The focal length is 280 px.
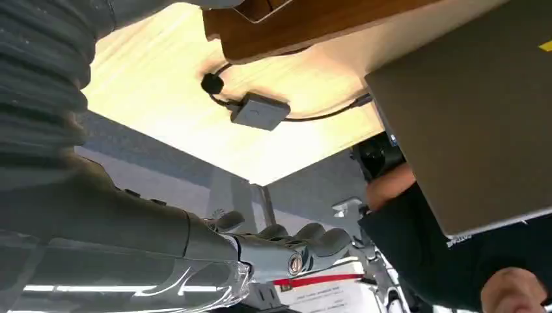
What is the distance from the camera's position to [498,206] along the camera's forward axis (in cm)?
18.7

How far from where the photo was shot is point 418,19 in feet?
1.055

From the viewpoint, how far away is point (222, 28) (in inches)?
6.06

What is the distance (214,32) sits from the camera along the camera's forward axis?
15.5cm

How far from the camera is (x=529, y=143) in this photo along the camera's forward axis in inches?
8.00

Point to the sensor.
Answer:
(260,111)

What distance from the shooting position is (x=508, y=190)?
0.625 feet

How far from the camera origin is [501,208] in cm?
18.6
